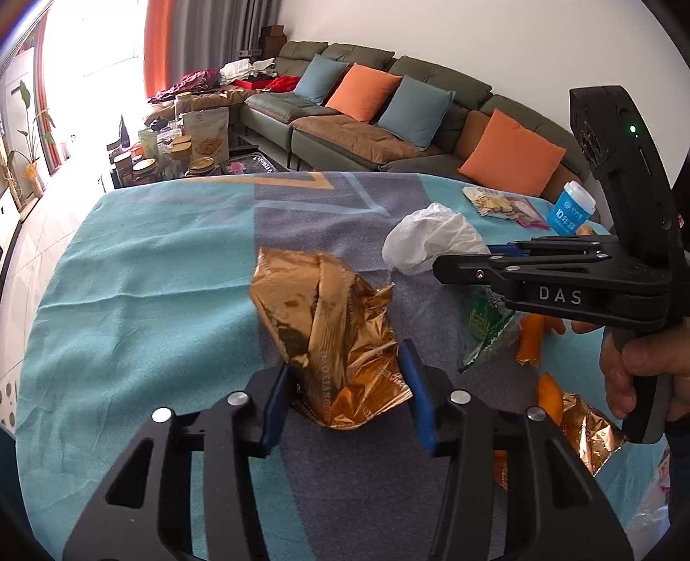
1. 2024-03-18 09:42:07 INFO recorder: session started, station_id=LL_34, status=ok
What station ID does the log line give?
The log line gives the station ID as LL_34.
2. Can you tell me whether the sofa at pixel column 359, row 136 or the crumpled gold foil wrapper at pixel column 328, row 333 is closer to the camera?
the crumpled gold foil wrapper
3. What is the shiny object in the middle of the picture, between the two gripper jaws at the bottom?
It is a crumpled gold-coloured wrapper.
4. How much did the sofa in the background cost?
The photo can't tell us what the sofa cost.
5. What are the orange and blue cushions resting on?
The cushions are resting on the sofa.
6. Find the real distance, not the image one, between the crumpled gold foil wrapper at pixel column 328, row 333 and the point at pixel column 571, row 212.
approximately 37.3 cm
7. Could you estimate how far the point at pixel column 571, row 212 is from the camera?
approximately 25.9 cm
